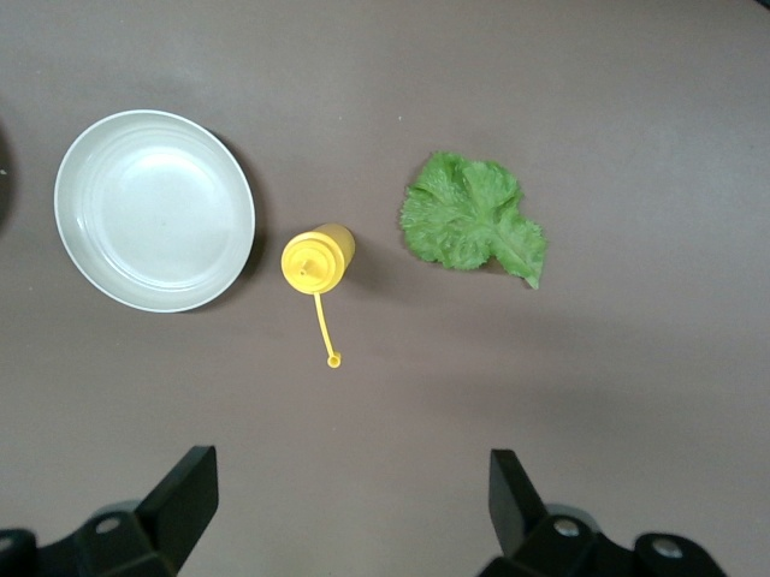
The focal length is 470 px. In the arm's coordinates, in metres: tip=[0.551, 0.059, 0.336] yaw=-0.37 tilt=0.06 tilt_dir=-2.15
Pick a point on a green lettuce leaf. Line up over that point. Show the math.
Green lettuce leaf: at (461, 219)
Where the gripper would land: (378, 290)
Offset right in the picture ≈ 0.084 m
Offset up in the picture ≈ 0.073 m
Picture right, in the arm's axes = (cos(yaw), sin(yaw)) = (cos(-0.37), sin(-0.37)) = (0.932, -0.362)
Picture up, in the arm's axes = (-sin(yaw), cos(yaw)) = (0.362, 0.932)
Move = offset right * picture right + offset up * picture up = 0.084 * (0.932, -0.362) + 0.073 * (0.362, 0.932) = (0.105, 0.038) m
Goal = tip + move = (0.551, 0.059) + (0.105, 0.038) = (0.656, 0.097) m
Distance to move = sqrt(0.105^2 + 0.038^2) = 0.112 m
Lined up already (within 0.02 m)? 0.112 >= 0.02, so no
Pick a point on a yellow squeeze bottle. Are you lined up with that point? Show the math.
Yellow squeeze bottle: at (317, 257)
Where the gripper would land: (378, 290)
Offset right in the picture ≈ -0.040 m
Offset up in the picture ≈ 0.051 m
Picture right, in the arm's axes = (cos(yaw), sin(yaw)) = (cos(-0.37), sin(-0.37)) = (0.932, -0.362)
Picture up, in the arm's axes = (-sin(yaw), cos(yaw)) = (0.362, 0.932)
Move = offset right * picture right + offset up * picture up = -0.040 * (0.932, -0.362) + 0.051 * (0.362, 0.932) = (-0.019, 0.062) m
Goal = tip + move = (0.551, 0.059) + (-0.019, 0.062) = (0.532, 0.121) m
Distance to move = sqrt((-0.019)^2 + 0.062^2) = 0.065 m
Lined up (within 0.02 m)? 0.065 >= 0.02, so no
